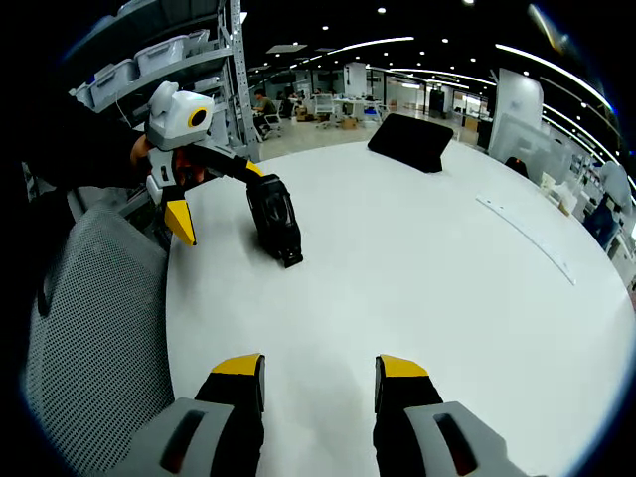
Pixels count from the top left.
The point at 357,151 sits 54.3 cm from the camera.
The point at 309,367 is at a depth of 16.1 cm.
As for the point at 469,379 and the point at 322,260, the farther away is the point at 322,260.
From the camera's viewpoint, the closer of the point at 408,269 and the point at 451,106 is the point at 408,269.
